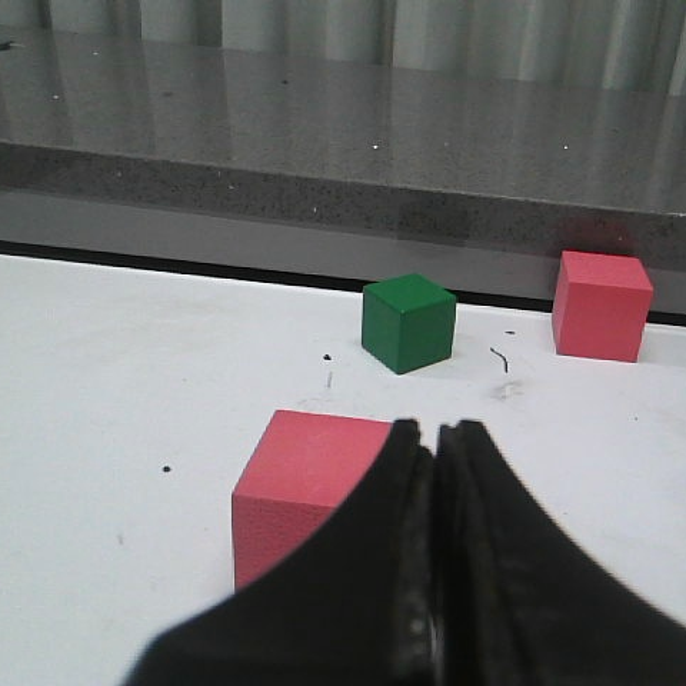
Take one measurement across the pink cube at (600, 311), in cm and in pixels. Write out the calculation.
True span ~ 8.1 cm
Opposite edges: (595, 358), (608, 255)
Span in the image = sqrt((608 - 595)**2 + (358 - 255)**2) = 104 px
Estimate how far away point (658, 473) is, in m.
0.409
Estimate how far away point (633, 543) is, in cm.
35.6
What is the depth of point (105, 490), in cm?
35.7
